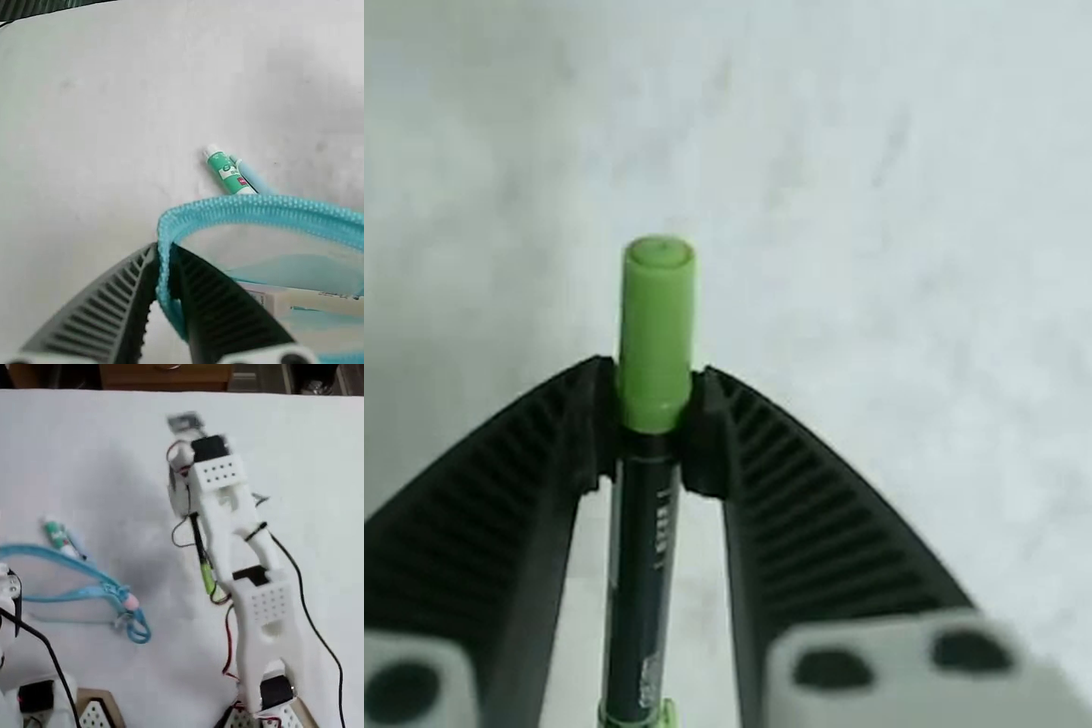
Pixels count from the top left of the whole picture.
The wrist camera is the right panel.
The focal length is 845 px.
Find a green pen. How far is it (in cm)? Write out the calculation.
Pixel: (653, 308)
Edges: (616, 480), (678, 484)
Apparent size = sqrt((678 - 616)^2 + (484 - 480)^2) = 62 px
Physical size: about 1.0 cm
Distance = focal length * physical size / apparent size = 845 * 1.0 / 62 = 13.6 cm
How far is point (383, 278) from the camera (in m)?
0.218
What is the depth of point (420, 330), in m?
0.221
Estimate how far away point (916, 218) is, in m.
0.205
